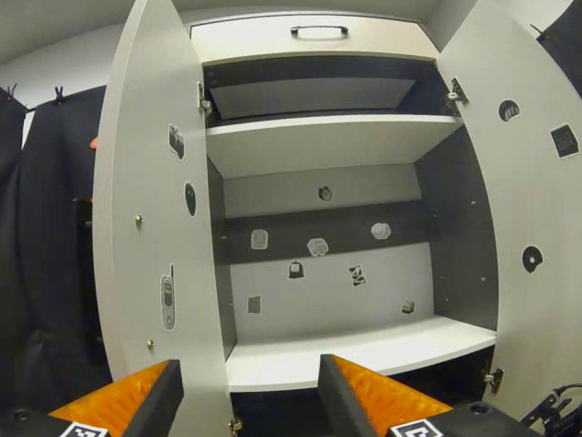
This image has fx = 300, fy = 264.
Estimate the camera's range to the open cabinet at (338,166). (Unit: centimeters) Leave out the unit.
64.7

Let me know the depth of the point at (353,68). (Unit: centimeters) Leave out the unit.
54.5

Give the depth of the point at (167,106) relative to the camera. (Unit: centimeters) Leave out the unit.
26.6

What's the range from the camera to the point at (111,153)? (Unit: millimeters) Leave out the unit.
157

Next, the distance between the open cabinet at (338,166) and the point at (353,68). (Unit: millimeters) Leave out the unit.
255

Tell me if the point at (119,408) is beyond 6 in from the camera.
No

